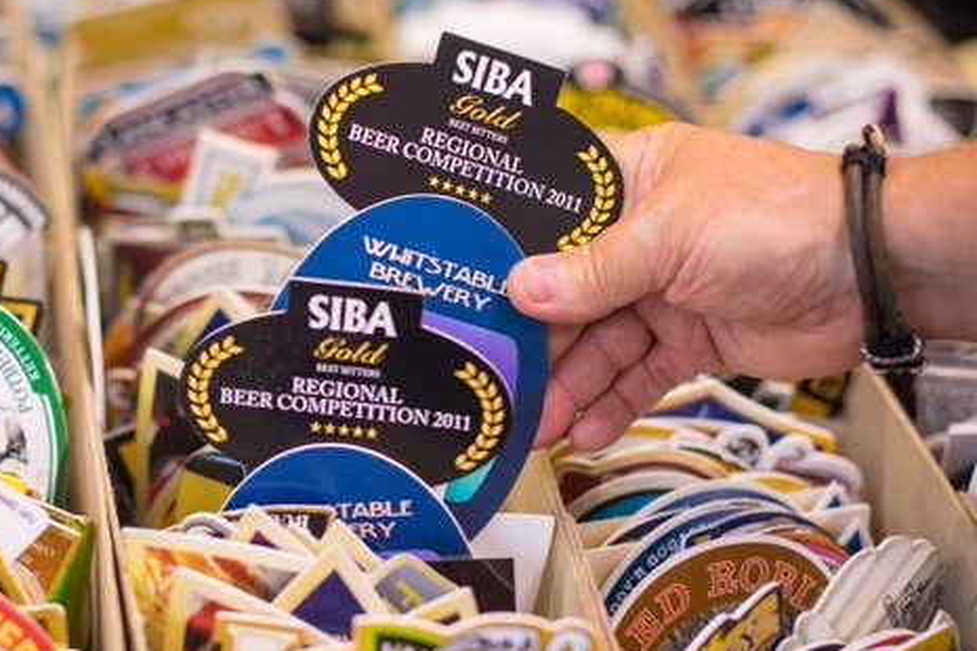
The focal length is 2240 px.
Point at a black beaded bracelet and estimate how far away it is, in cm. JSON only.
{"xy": [875, 261], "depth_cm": 64.9}
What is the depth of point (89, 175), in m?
0.884
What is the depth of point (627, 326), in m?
0.717
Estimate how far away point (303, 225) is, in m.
0.816
